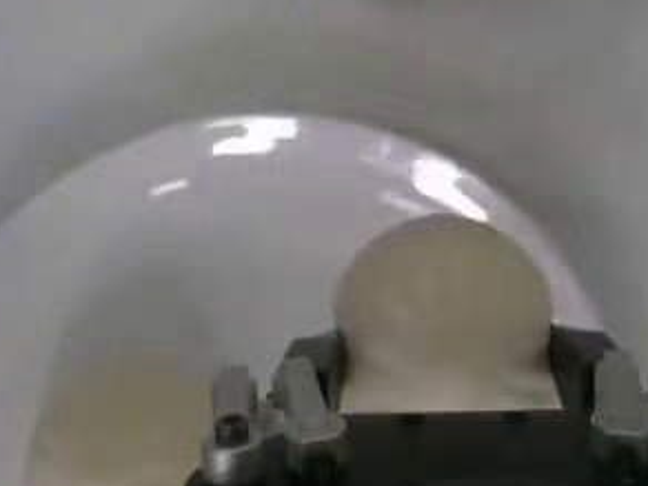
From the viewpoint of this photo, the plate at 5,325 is 33.7 cm away.
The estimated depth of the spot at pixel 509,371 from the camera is 21.7 cm.
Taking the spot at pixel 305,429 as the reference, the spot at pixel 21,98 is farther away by 19.9 cm.
